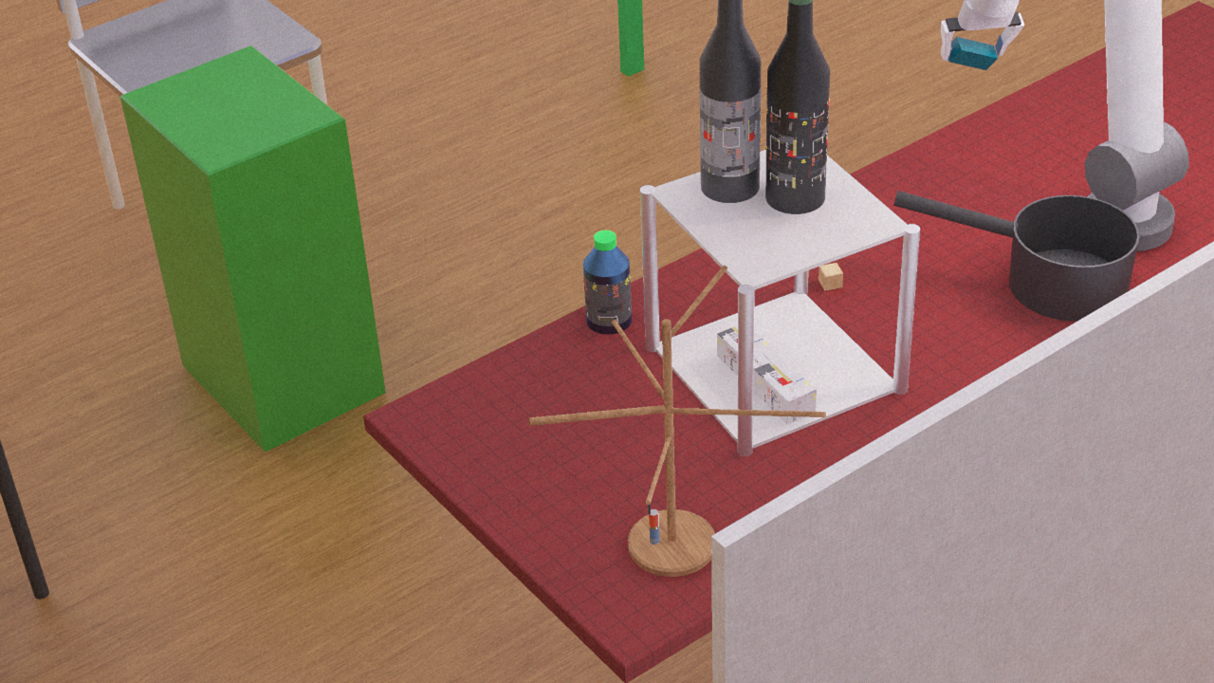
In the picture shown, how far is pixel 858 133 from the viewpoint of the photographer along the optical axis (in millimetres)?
4669

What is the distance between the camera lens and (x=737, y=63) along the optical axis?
2.31m

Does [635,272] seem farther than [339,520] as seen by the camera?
Yes

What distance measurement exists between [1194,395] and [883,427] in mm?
394

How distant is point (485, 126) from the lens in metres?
4.76

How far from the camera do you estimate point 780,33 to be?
5057 millimetres

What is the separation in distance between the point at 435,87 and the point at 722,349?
2.50 metres

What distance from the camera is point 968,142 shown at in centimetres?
298.8

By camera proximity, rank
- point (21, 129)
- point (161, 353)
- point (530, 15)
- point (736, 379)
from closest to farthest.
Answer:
point (736, 379), point (161, 353), point (21, 129), point (530, 15)

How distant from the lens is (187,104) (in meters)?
3.61

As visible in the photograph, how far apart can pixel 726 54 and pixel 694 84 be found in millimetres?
2587

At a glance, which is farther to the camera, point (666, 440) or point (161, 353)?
point (161, 353)

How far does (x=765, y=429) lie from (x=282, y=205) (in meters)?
1.40

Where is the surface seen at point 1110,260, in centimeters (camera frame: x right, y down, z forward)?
(71.7, -11.6, 272.4)

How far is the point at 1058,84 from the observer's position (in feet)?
10.20

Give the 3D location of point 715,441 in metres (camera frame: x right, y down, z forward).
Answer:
(0.140, 0.129, 2.472)

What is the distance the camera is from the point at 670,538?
7.585 feet
